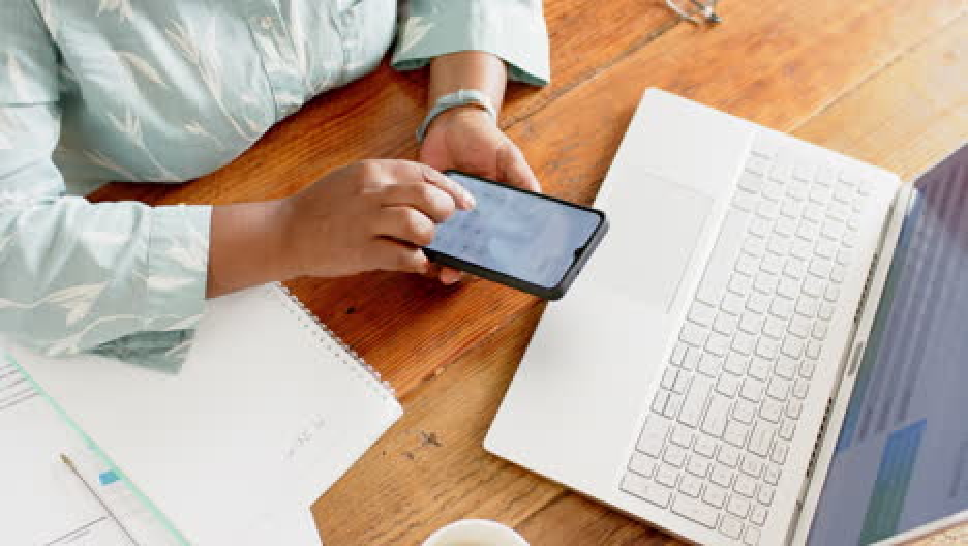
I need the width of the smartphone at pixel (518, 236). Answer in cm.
9 centimetres
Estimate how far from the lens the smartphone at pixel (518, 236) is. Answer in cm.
111 centimetres
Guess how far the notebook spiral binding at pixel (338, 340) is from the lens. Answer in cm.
112 centimetres
